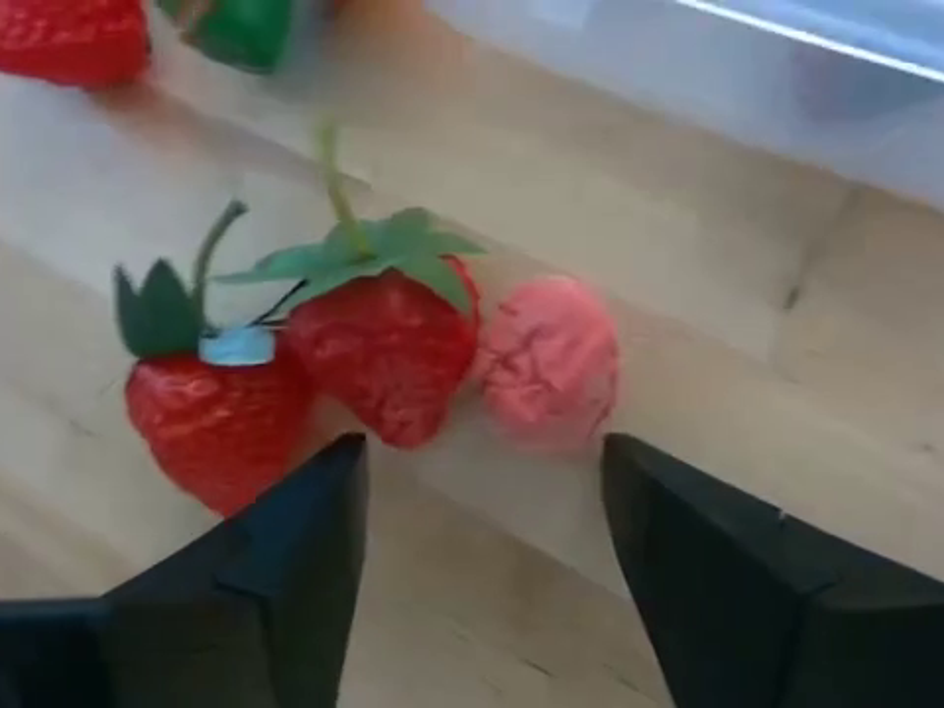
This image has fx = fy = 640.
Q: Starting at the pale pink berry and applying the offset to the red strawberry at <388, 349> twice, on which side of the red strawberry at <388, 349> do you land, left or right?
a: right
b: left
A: b
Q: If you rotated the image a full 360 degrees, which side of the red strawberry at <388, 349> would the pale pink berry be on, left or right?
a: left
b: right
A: b
